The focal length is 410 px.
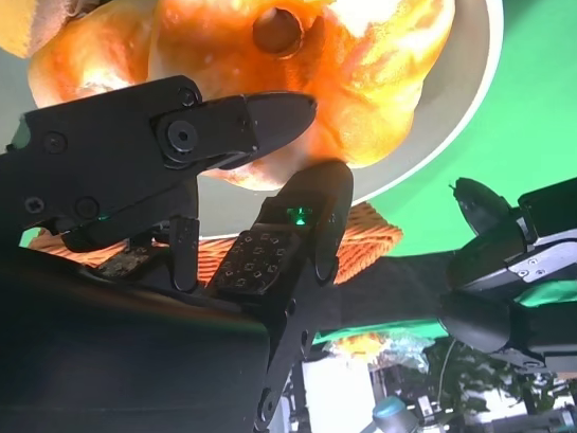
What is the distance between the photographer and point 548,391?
11.550ft

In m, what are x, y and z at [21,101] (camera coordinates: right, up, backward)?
(-0.142, 0.062, -0.213)

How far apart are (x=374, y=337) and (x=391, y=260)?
18.7 centimetres

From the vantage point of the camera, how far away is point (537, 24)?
232mm

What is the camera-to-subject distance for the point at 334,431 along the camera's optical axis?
1.564m

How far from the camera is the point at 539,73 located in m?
0.276

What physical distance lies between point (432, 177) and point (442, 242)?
276 millimetres

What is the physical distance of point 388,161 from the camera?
0.211 meters

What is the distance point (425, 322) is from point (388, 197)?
61.3 cm

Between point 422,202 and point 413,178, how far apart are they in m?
0.078

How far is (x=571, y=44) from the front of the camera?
254 millimetres

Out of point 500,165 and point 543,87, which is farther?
point 500,165

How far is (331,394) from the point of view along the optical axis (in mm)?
1589

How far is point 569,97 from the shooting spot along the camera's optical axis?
1.016ft

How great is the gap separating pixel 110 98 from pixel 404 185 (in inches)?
14.69

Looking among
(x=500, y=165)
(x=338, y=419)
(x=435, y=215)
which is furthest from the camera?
(x=338, y=419)

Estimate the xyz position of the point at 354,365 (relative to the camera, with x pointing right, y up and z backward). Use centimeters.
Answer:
(17.0, -38.9, -107.1)

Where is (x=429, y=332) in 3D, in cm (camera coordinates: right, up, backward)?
(34.9, -28.9, -102.5)

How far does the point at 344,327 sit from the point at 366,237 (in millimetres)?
643

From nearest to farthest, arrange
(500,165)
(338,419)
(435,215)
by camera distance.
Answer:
(500,165) < (435,215) < (338,419)

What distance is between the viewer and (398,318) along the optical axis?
3.047ft

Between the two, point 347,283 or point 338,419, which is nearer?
point 347,283
